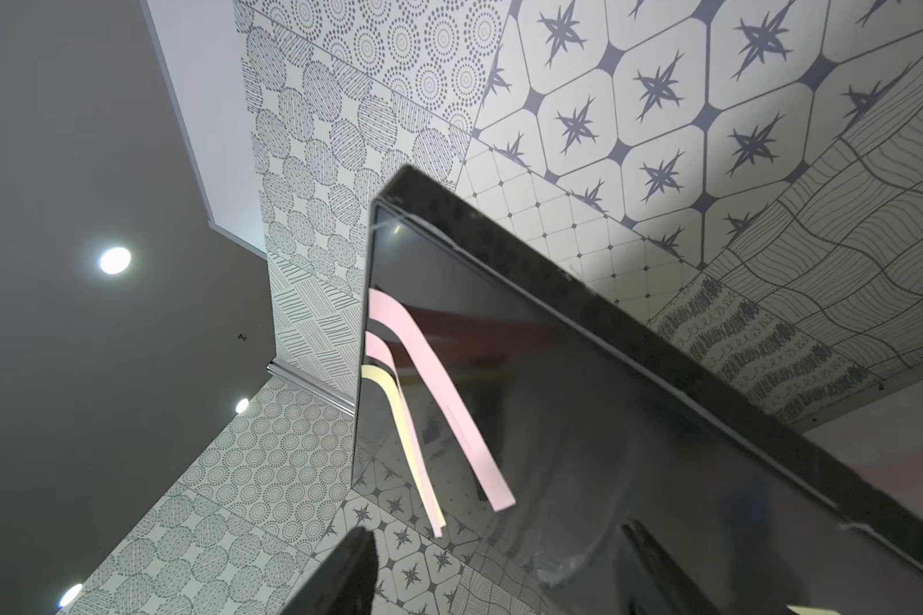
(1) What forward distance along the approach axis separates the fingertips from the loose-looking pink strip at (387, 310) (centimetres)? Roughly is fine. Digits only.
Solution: 5
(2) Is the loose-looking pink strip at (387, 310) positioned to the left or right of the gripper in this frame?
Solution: left
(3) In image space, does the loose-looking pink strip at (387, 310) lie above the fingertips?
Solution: yes
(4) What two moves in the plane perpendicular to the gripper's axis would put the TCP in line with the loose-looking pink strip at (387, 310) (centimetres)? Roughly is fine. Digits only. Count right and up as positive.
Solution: [-4, 3]
